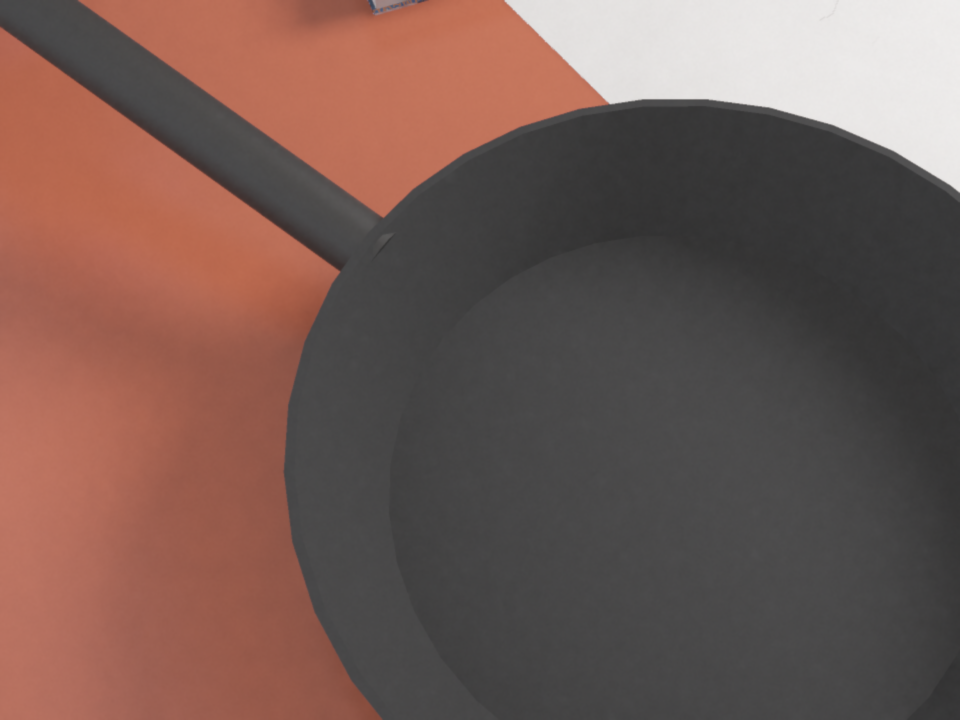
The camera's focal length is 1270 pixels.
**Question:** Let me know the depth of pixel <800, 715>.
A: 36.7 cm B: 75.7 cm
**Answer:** A

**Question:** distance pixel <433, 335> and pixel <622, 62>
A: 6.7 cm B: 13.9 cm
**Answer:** B

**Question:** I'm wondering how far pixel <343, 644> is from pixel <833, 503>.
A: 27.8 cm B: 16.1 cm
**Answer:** B

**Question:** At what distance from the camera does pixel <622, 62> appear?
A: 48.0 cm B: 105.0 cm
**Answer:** A

